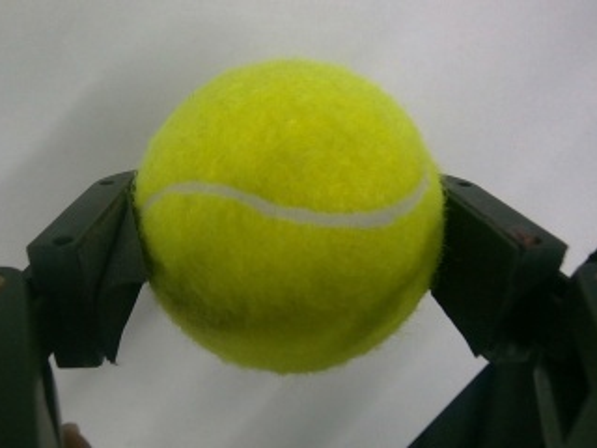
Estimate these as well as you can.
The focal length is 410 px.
Prompt: What's the length of the vector from the tennis ball located at (290,215) to the surface at (64,98) in inches?
Response: 4.2 inches

Prompt: Okay, the surface at (127,71) versus the tennis ball located at (290,215): which one's closer to the camera?
Response: The tennis ball located at (290,215)

Prompt: Tell me the distance from the viewpoint to the surface at (194,131). [inches]
Response: 2.5 inches

Prompt: I want to know how far the surface at (114,168) is from the camera. [inches]
Response: 5.2 inches

Prompt: Which object has the greater depth, the surface at (51,42) or the surface at (327,109)?
Response: The surface at (51,42)

